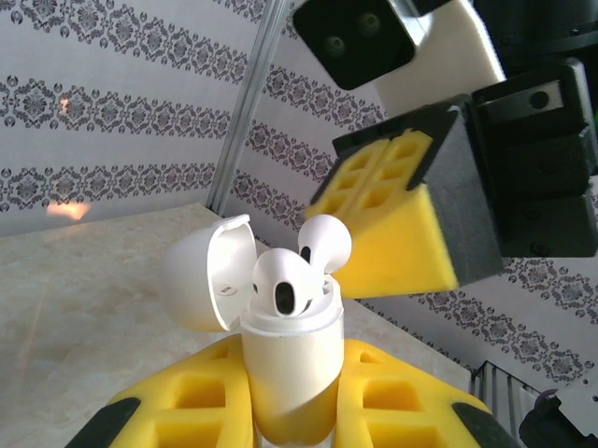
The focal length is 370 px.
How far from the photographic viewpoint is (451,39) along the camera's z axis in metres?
0.139

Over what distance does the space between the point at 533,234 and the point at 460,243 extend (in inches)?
1.84

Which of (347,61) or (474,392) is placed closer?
(347,61)

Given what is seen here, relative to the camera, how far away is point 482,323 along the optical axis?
728 mm

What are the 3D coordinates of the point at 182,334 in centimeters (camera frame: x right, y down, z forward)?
(-15.2, 14.9, 50.8)

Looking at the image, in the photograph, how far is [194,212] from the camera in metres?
0.876

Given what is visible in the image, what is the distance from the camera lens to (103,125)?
62.4 cm

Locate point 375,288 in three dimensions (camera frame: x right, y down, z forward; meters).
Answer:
(0.025, 0.019, 0.111)

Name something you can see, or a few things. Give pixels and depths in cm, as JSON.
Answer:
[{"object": "open case", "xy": [290, 369], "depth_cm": 6.7}]

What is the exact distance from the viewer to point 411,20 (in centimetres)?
13.2

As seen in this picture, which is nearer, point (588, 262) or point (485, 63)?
point (485, 63)

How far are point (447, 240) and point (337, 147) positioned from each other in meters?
0.090

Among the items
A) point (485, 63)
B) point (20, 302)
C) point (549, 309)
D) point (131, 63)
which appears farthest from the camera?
point (549, 309)

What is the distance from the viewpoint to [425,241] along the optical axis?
0.344 feet

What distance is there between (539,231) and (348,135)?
8.8 centimetres

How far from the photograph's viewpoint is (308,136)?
0.841m

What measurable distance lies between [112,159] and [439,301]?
702mm

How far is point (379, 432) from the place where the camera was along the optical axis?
2.31 inches
